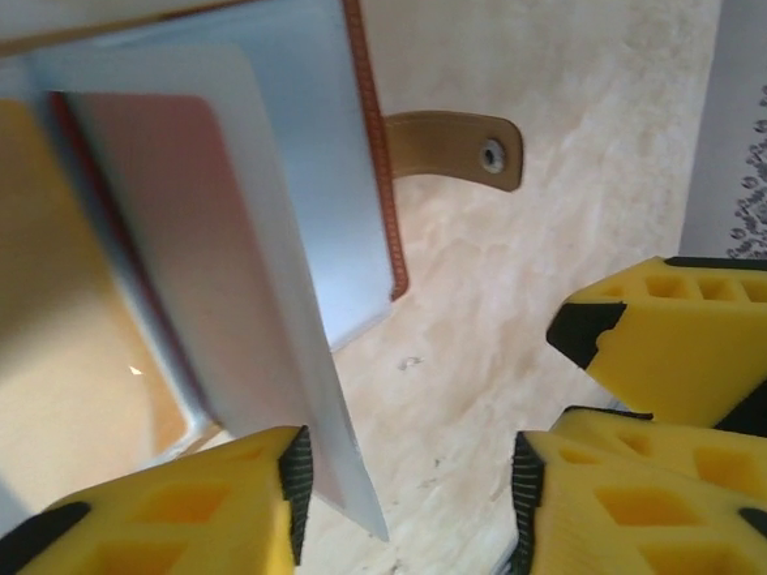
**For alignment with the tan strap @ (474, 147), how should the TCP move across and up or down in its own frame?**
1.8 cm to the right, 3.7 cm up.

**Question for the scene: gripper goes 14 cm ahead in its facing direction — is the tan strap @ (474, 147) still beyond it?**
no

